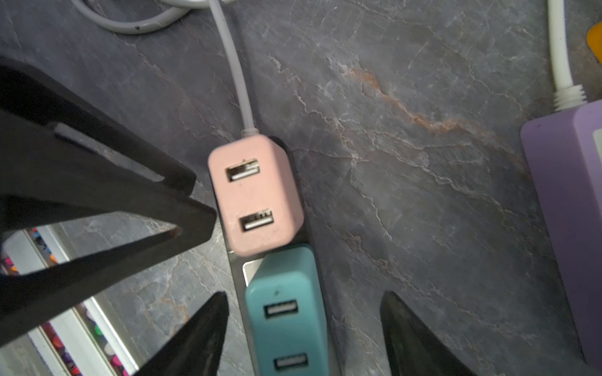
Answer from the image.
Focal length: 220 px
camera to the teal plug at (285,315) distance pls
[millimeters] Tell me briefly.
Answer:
The teal plug at (285,315) is at a depth of 80 mm.
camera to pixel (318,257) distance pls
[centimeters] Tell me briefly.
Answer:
The camera is separated from pixel (318,257) by 15.3 cm.
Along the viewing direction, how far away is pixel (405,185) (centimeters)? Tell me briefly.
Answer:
In this image, the depth of pixel (405,185) is roughly 15.0 cm.
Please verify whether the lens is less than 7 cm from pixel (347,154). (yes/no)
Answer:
no
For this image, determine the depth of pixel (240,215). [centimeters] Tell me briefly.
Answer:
From the viewpoint of this photo, pixel (240,215) is 8.0 cm away.
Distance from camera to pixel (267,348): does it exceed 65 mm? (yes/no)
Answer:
yes
